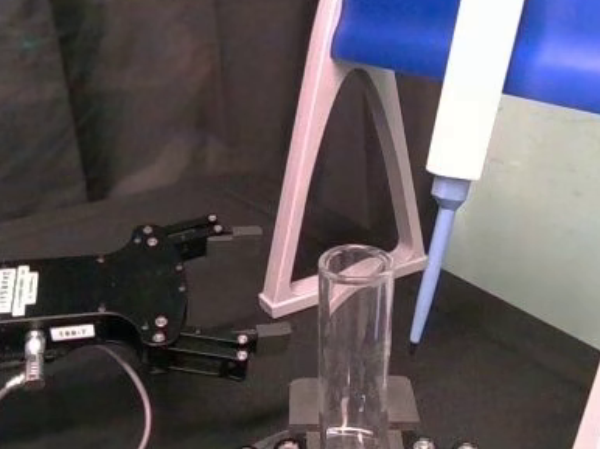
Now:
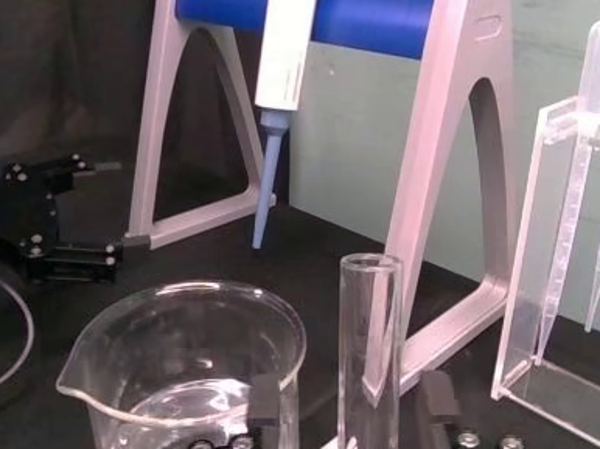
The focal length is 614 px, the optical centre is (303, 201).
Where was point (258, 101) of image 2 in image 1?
[432, 166]
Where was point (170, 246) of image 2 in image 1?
[307, 312]
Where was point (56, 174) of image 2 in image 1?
[189, 239]
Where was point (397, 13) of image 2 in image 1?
out of view
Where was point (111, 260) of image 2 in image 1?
[242, 354]
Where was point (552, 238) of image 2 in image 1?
out of view
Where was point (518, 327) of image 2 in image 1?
out of view
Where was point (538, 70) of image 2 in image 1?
out of view
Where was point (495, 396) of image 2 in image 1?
out of view
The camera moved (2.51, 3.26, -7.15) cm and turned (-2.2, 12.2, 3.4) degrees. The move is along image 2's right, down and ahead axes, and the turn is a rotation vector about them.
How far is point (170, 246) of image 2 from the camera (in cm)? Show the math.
Match in image 1: (307, 312)
Lens distortion: small
Without the rotation = (307, 312) rotated by (2.2, -12.2, -3.4) degrees = (181, 293)
Shift in y = 293 − 246 = 47 px
Pixels from centre = 293 − 201 = 92 px
Depth = (focal length × move down − pixels from centre × move ahead) / shift = (614 × 3.26 − 92 × (-7.15)) / 47 = (2001.64 − (-657.8)) / 47 = 2659.44 / 47 = 56.6 cm
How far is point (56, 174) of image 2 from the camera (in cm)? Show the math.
Match in image 1: (189, 239)
Lens distortion: small
Without the rotation = (189, 239) rotated by (2.2, -12.2, -3.4) degrees = (48, 228)
Shift in y = 228 − 174 = 54 px
Pixels from centre = 228 − 201 = 27 px
Depth = (focal length × move down − pixels from centre × move ahead) / shift = (614 × 3.26 − 27 × (-7.15)) / 54 = (2001.64 − (-193.05)) / 54 = 2194.69 / 54 = 40.6 cm
